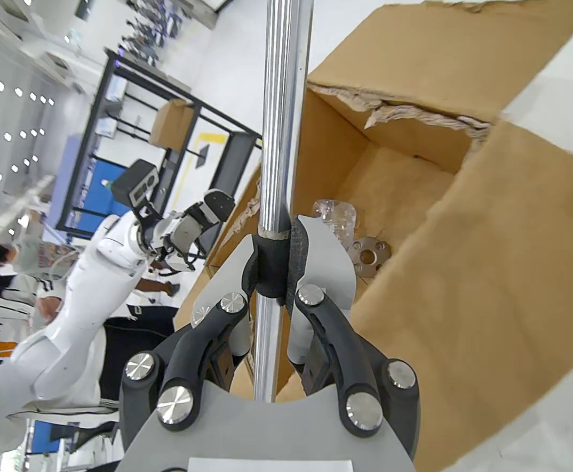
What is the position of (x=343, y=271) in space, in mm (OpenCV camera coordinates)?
(20, 13, 94)

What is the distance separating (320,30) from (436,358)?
6.903 ft

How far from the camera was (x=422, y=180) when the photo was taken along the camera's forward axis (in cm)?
33.8

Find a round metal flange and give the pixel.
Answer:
[371,250]

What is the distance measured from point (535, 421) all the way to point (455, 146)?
259mm

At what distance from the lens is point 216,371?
0.251 ft

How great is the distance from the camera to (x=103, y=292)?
450 mm

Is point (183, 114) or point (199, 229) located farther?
point (183, 114)

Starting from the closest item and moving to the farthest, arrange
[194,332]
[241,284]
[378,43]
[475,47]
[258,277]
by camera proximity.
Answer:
[194,332] < [241,284] < [258,277] < [475,47] < [378,43]

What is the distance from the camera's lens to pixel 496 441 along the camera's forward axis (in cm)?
23.1

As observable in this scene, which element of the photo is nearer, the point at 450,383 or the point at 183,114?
the point at 450,383

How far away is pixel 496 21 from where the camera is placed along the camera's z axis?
0.183 m

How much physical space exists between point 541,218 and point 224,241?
1.143ft

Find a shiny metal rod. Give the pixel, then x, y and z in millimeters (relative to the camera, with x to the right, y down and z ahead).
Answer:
[284,118], at (-2, -47, 101)

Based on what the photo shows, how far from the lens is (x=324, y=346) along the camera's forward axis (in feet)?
0.247

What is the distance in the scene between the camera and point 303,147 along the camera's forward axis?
1.162 ft

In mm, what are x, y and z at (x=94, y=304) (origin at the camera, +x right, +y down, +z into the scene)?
(-358, 128, 456)

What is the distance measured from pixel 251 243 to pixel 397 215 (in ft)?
0.958

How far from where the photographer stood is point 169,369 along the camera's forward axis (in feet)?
0.212
